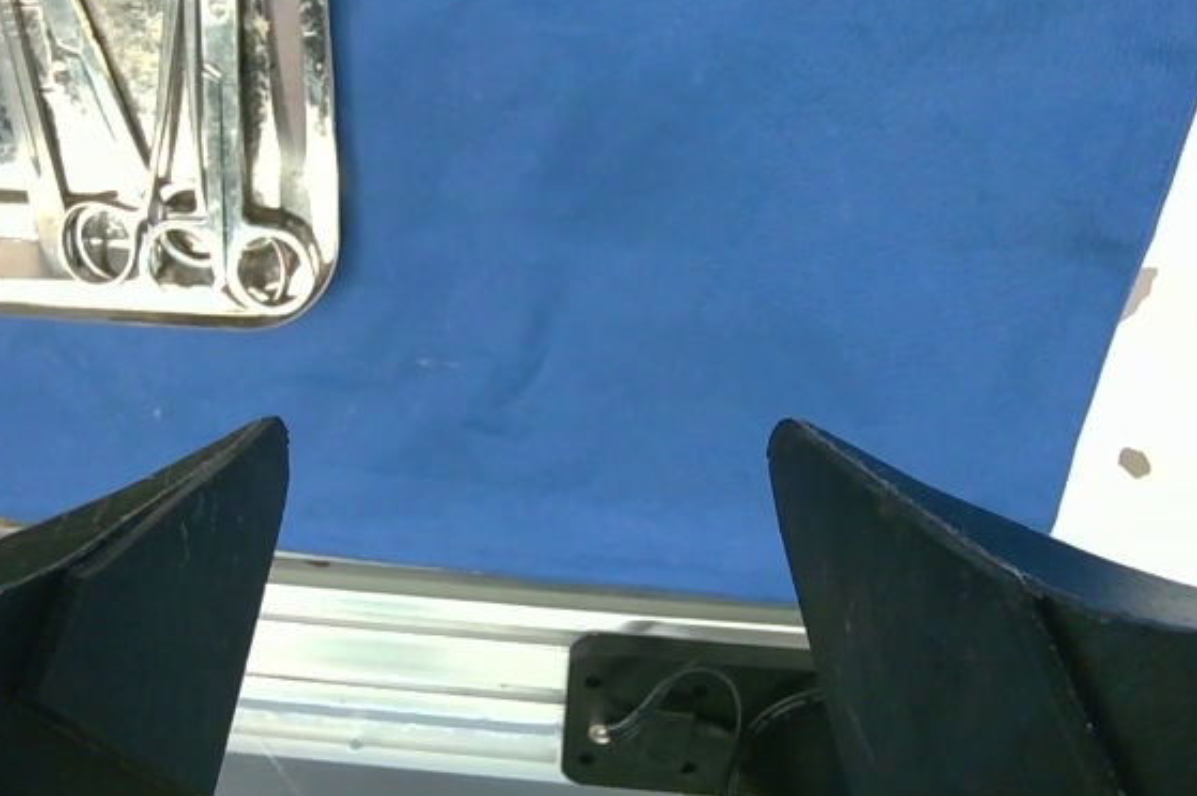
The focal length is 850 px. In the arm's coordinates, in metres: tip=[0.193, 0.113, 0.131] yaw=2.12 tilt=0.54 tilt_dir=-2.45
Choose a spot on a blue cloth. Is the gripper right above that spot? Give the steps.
Blue cloth: pixel (748, 123)
Going straight down, the gripper lands at: (562, 270)
Offset right in the picture ≈ 0.052 m
Offset up in the picture ≈ 0.045 m
Picture right, in the arm's axes = (cos(yaw), sin(yaw)) = (cos(2.12), sin(2.12)) = (-0.522, 0.853)
Picture up, in the arm's axes = (-sin(yaw), cos(yaw)) = (-0.853, -0.522)
Move = offset right × picture right + offset up × picture up = 0.052 × (-0.522, 0.853) + 0.045 × (-0.853, -0.522) = (-0.066, 0.021) m
New position = tip + move = (0.193, 0.113) + (-0.066, 0.021) = (0.127, 0.134) m
Distance to move = √((-0.066)² + 0.021²) = 0.069 m
Lined up (within 0.02 m)? 0.069 ≥ 0.02, so no
